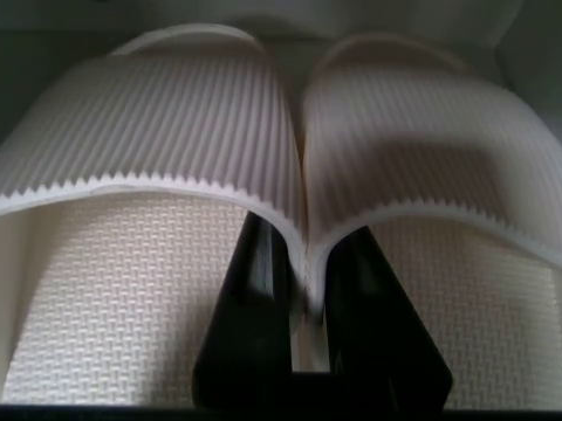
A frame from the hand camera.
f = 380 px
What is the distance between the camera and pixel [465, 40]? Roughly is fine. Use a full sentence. Pixel [465, 40] is at a depth of 24 centimetres.
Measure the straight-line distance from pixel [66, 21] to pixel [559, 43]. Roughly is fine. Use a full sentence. As the crow flies, pixel [66, 21] to pixel [559, 43] is 28 centimetres.
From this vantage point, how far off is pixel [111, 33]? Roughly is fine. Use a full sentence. The depth of pixel [111, 33] is 24 centimetres.
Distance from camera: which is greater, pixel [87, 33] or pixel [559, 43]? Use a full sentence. Comparing pixel [87, 33] with pixel [559, 43], the object at greater depth is pixel [87, 33].
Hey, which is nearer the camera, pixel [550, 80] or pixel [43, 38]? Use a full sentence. Between pixel [43, 38] and pixel [550, 80], the nearer to the camera turns out to be pixel [550, 80].
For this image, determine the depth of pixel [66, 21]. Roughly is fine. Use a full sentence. From where the picture was taken, pixel [66, 21] is about 24 centimetres away.
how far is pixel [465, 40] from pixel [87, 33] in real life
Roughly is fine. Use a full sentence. Taking depth into account, pixel [87, 33] and pixel [465, 40] are 24 centimetres apart.
